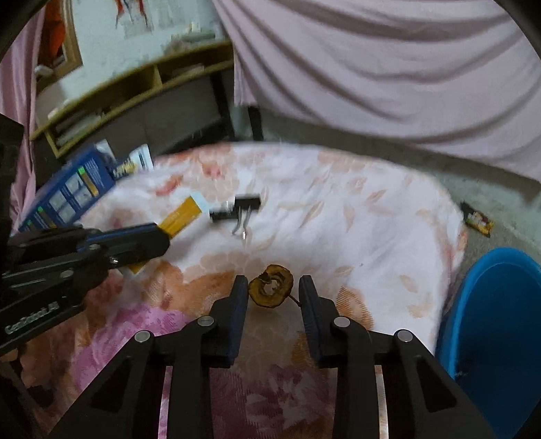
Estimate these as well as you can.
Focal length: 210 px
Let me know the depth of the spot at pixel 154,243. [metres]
I'd say 0.108 metres.
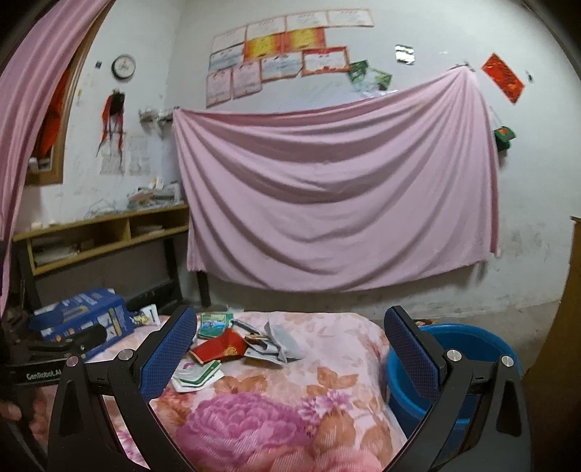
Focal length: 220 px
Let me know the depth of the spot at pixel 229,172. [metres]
I'd say 1.160 metres.
